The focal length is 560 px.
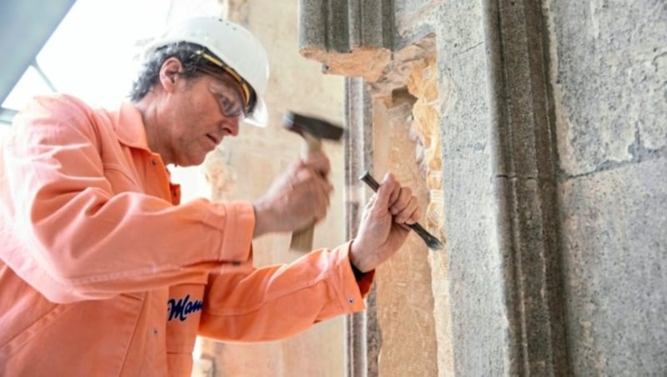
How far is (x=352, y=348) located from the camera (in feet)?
6.08

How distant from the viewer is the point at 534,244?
3.22 ft

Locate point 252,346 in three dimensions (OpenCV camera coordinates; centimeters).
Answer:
(-44, 85, 305)

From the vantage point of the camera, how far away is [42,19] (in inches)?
121

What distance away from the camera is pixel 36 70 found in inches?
135

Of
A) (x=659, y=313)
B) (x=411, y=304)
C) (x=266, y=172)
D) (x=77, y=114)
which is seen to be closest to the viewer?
(x=659, y=313)

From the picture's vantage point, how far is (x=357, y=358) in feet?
6.02

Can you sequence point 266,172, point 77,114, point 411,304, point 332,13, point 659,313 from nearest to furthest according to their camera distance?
point 659,313
point 77,114
point 332,13
point 411,304
point 266,172

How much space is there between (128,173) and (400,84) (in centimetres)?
86

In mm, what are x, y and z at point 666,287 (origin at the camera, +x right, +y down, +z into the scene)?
(498, 148, 845)

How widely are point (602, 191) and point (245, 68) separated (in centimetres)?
97

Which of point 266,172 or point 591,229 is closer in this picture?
point 591,229

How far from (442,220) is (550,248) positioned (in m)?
0.54

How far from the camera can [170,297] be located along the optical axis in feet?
5.03

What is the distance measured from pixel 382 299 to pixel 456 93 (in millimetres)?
878

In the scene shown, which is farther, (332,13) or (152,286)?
(332,13)

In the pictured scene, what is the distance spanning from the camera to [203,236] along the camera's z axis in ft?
3.45

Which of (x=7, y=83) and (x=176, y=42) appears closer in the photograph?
(x=176, y=42)

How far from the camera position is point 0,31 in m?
2.97

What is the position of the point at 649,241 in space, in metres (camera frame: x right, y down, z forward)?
(0.49, 0.08, 0.87)

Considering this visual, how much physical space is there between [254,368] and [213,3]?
6.82 ft

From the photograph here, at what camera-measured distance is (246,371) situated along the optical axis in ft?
9.96

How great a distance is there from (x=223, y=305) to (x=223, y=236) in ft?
2.27
